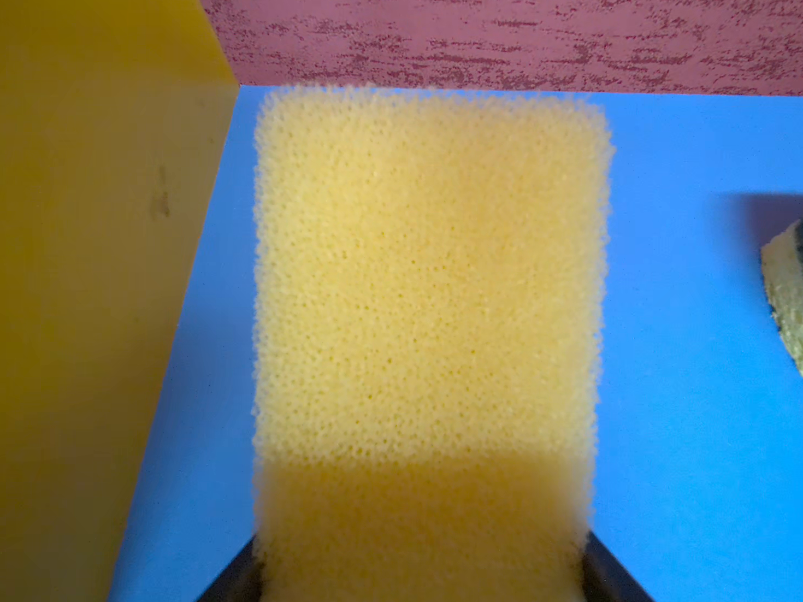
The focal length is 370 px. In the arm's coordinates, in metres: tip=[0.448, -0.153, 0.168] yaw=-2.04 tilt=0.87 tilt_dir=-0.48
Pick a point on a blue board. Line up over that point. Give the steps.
Blue board: pixel (695, 332)
Going straight down, the gripper lands at: (421, 521)
Offset right in the image ≈ 0.095 m
Offset up in the image ≈ 0.054 m
Image right, in the arm's axes = (cos(yaw), sin(yaw)) = (cos(-2.04), sin(-2.04)) = (-0.452, -0.892)
Image up, in the arm's axes = (-sin(yaw), cos(yaw)) = (0.892, -0.452)
Move = offset right × image right + offset up × image up = 0.095 × (-0.452, -0.892) + 0.054 × (0.892, -0.452) = (0.005, -0.109) m
Target = tip + move = (0.448, -0.153) + (0.005, -0.109) = (0.453, -0.262) m
Length of the move = √(0.005² + (-0.109)²) = 0.109 m
Lined up to begin with (within 0.02 m)? 0.109 ≥ 0.02, so no
